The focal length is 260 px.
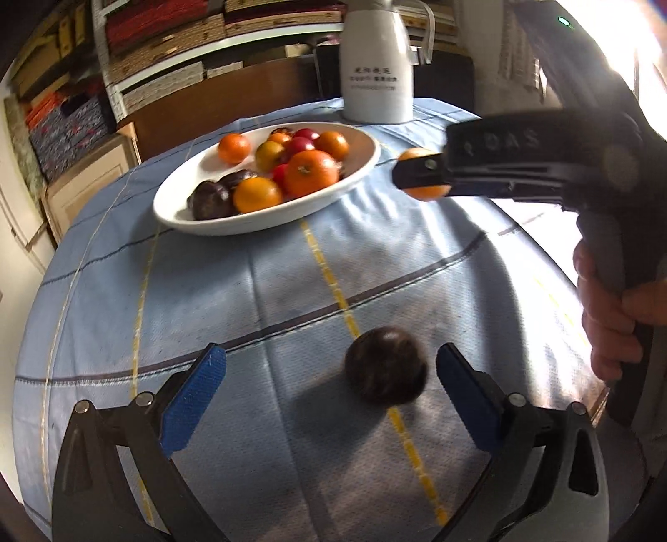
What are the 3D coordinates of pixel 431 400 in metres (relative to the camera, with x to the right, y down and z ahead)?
(0.053, 0.066, 0.115)

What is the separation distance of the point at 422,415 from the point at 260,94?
1.232 m

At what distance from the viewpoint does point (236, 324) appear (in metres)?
0.158

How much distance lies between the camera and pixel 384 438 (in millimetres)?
105

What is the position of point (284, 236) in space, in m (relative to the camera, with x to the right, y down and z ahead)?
(-0.038, -0.032, 0.210)

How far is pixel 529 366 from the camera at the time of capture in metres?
0.111

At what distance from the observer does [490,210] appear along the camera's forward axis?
21.5 cm

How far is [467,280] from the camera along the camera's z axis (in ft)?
0.535

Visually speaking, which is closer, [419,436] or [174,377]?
[174,377]

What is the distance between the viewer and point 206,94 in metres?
0.812

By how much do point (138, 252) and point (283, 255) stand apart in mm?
176

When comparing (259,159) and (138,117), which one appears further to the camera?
(138,117)

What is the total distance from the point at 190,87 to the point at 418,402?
126.7cm

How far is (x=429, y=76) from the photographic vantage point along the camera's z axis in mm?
1132

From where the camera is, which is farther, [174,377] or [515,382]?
[515,382]

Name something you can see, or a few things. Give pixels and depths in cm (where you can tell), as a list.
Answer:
- white oval plate [358,137]: 27.9 cm
- dark round fruit [385,365]: 11.1 cm
- tall white jug [377,62]: 32.0 cm
- wooden cabinet [87,183]

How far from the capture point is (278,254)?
0.196m

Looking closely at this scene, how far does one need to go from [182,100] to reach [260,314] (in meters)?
1.160
